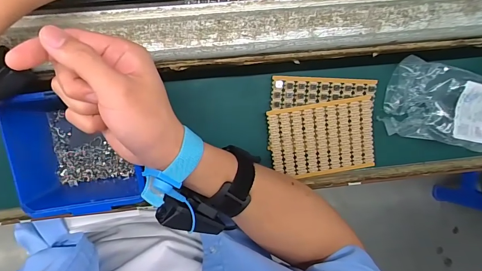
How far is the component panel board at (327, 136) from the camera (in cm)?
39.1
